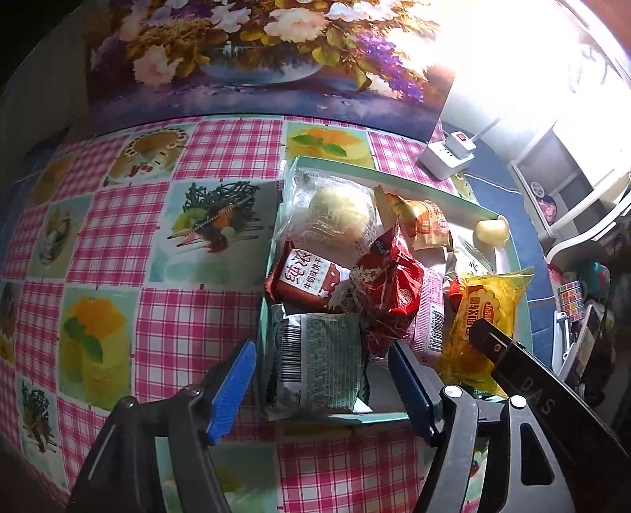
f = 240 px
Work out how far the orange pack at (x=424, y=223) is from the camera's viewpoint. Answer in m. 0.192
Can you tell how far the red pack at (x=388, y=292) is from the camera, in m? 0.128
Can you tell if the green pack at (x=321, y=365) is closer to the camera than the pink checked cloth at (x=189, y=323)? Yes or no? Yes
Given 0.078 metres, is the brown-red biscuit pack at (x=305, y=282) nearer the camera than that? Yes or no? No
